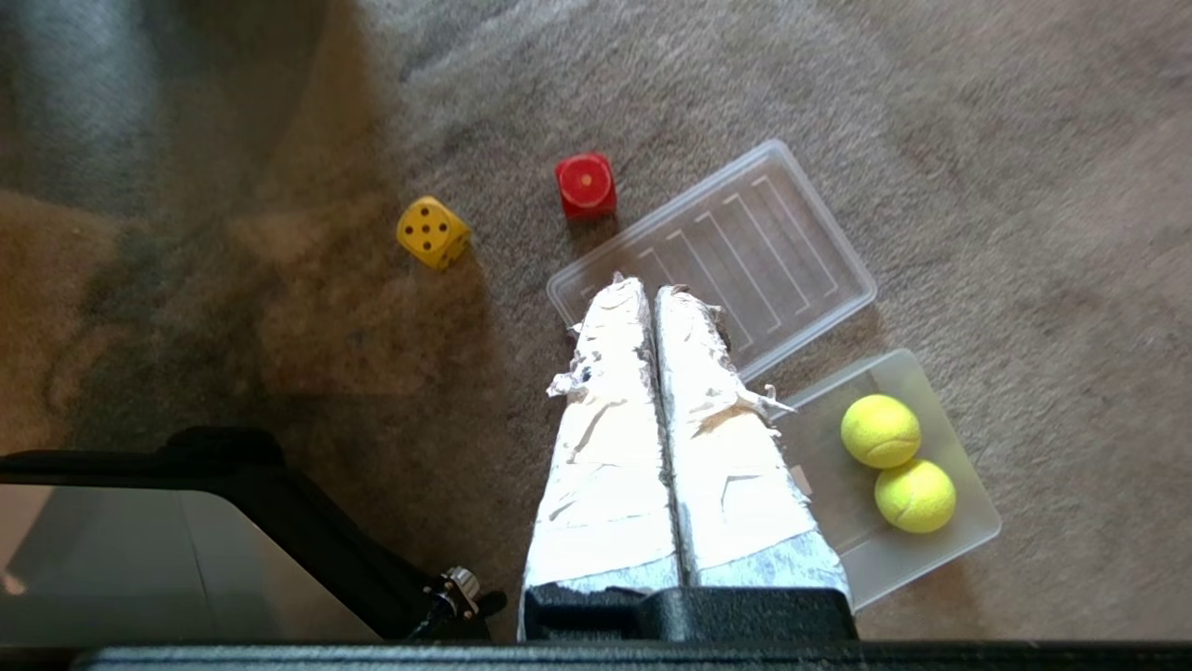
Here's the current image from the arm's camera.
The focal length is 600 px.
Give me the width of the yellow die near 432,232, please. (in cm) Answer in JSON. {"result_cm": 6.3}
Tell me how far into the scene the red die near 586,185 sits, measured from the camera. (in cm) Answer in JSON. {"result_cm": 54.0}
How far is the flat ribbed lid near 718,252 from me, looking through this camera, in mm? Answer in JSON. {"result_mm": 581}
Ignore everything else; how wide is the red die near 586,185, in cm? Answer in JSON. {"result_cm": 5.0}
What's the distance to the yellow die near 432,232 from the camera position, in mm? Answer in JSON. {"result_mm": 538}
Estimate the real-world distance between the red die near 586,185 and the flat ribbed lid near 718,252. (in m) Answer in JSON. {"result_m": 0.143}
